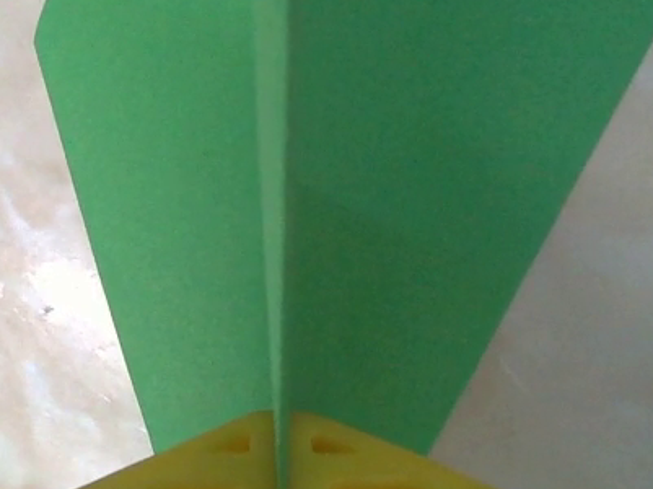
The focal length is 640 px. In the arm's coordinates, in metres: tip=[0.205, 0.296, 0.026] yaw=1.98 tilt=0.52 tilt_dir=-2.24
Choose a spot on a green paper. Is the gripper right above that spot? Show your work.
Green paper: pixel (344, 35)
Where the gripper would land: (298, 416)
Error right in the image ≈ 0.008 m
Error up in the image ≈ 0.063 m
Image right, in the arm's axes = (cos(yaw), sin(yaw)) = (cos(1.98), sin(1.98)) = (-0.398, 0.917)
Image up, in the arm's axes = (-sin(yaw), cos(yaw)) = (-0.917, -0.398)
Move = error right × image right + error up × image up = 0.008 × (-0.398, 0.917) + 0.063 × (-0.917, -0.398) = (-0.061, -0.018) m
Target = tip + move = (0.205, 0.296) + (-0.061, -0.018) = (0.144, 0.278) m
Distance to move = √((-0.061)² + (-0.018)²) = 0.064 m
Lined up (within 0.02 m)? 0.064 ≥ 0.02, so no
